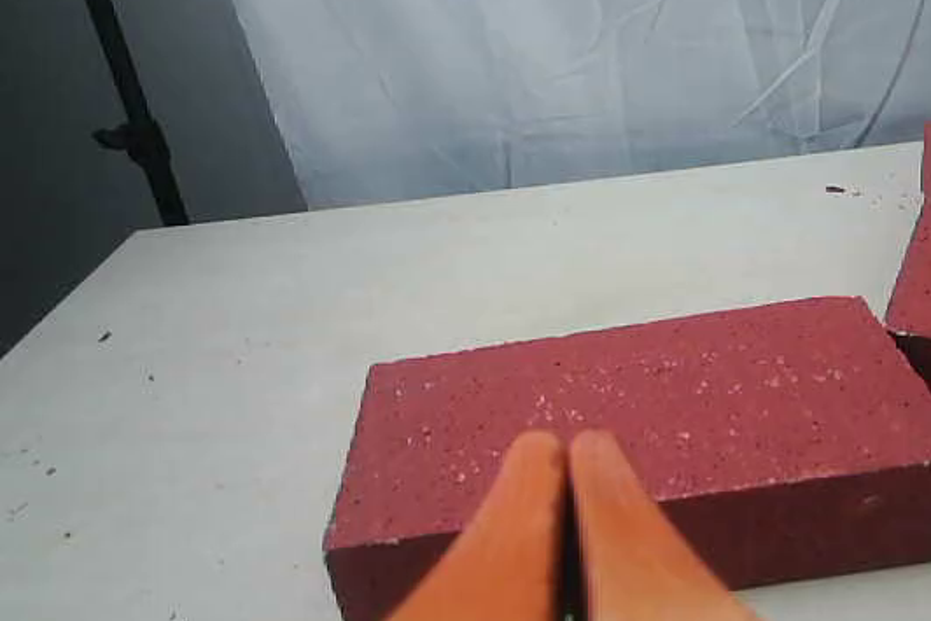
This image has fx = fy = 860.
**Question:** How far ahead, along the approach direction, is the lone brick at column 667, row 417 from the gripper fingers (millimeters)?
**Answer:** approximately 206 millimeters

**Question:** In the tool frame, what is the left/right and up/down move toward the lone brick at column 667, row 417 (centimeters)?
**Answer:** right 4.3 centimeters, down 10.7 centimeters

